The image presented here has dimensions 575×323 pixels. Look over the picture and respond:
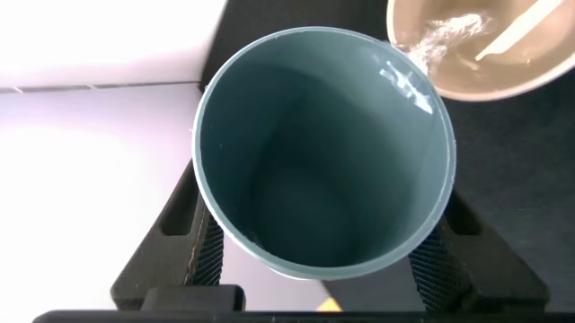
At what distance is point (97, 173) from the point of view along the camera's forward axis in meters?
0.341

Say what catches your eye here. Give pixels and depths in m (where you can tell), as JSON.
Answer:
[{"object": "beige cup", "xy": [484, 42], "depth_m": 0.184}, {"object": "teal tumbler", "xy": [324, 153]}]

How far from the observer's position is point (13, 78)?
335 millimetres

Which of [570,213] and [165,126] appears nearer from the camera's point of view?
[570,213]

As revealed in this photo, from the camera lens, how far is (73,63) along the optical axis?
0.358m

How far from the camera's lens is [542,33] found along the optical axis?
168mm

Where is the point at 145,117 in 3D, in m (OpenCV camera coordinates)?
(-0.194, -0.061, 0.412)

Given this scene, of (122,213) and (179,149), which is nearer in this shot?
(122,213)

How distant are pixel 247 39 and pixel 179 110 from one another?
156 millimetres

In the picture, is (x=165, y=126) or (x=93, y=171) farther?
(x=165, y=126)

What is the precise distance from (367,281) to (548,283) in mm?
153

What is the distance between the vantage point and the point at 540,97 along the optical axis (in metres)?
0.183

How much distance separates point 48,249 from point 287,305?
0.258 m

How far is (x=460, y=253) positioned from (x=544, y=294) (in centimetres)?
1.8

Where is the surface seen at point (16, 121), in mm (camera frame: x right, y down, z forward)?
(-305, -45, 330)

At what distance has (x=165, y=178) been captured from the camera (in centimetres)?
37.6

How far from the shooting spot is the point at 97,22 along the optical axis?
33.8 centimetres

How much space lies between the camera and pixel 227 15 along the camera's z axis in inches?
15.68
